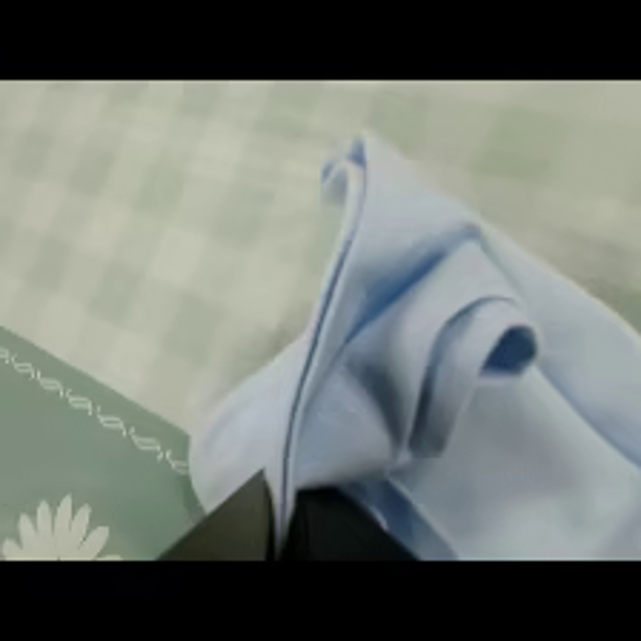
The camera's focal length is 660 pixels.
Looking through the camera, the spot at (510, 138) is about 34.8 cm away.
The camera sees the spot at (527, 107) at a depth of 34.8 cm.
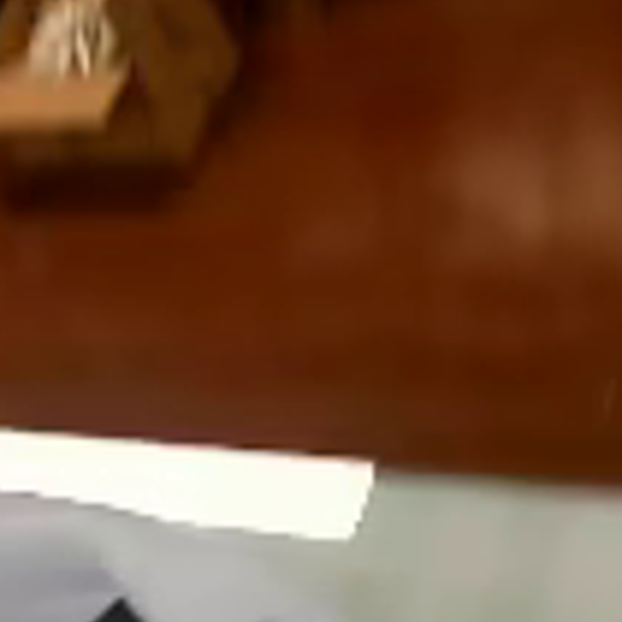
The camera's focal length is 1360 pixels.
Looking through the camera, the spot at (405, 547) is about 74.8 cm away.
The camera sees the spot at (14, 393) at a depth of 209.7 cm.
